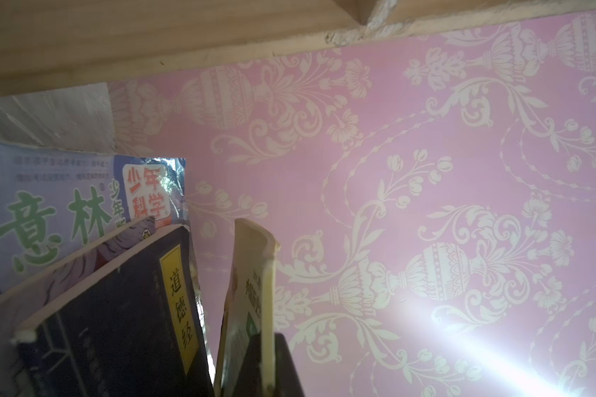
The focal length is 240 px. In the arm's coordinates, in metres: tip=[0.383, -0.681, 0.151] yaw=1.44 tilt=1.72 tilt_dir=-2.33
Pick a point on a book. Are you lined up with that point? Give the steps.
Book: at (112, 348)
Where the gripper would land if it went straight down: (65, 390)
Gap right in the image ≈ -0.012 m (measured in the arm's xy plane; from this camera angle, the point appears right of the landing spot)
Gap up in the image ≈ 0.022 m
Image right, in the arm's axes = (cos(yaw), sin(yaw)) = (cos(1.44), sin(1.44)) = (0.130, 0.991)
Image up, in the arm's axes = (-sin(yaw), cos(yaw)) = (-0.991, 0.130)
Move = gap right × image right + gap up × image up = -0.012 × (0.130, 0.991) + 0.022 × (-0.991, 0.130) = (-0.023, -0.009) m
Target = tip + move = (0.383, -0.681) + (-0.023, -0.009) = (0.360, -0.690) m
Distance to move = √((-0.023)² + (-0.009)²) = 0.025 m
Lined up (within 0.02 m)? 0.025 ≥ 0.02, so no
